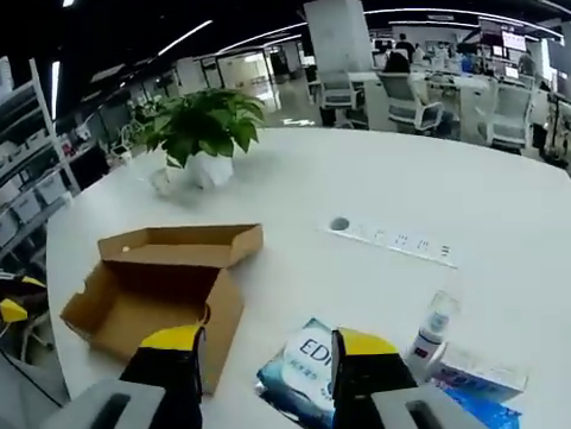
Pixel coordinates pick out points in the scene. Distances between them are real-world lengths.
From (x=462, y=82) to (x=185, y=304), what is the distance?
10.294ft

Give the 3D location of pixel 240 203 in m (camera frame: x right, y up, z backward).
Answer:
(-0.115, 0.027, -0.637)

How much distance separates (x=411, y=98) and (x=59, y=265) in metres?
2.773

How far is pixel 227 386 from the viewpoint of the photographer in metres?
0.257

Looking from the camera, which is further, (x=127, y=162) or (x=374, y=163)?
(x=127, y=162)

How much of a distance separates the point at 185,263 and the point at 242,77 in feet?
19.626

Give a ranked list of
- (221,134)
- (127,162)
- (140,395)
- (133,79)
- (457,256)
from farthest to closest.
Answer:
(133,79)
(127,162)
(221,134)
(457,256)
(140,395)

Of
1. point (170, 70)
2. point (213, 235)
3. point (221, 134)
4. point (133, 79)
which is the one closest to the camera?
point (213, 235)

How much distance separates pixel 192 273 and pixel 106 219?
67.7cm

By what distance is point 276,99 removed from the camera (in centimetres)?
524.4

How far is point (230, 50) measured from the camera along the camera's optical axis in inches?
192.47

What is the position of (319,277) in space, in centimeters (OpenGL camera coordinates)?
(5.5, -10.0, -38.9)

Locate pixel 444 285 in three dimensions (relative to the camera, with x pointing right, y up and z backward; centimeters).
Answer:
(24.2, -10.6, -31.4)

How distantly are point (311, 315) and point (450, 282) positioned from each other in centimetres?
22.0

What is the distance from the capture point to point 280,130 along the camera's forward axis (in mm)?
1169

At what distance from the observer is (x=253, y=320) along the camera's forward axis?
1.125 ft

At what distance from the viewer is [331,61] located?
443.8 centimetres

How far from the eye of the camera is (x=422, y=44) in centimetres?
420.9

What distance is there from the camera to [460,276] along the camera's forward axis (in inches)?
12.52

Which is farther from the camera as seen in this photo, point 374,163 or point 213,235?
point 374,163

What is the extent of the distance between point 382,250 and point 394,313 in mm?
128

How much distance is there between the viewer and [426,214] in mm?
455

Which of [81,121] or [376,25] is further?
[376,25]
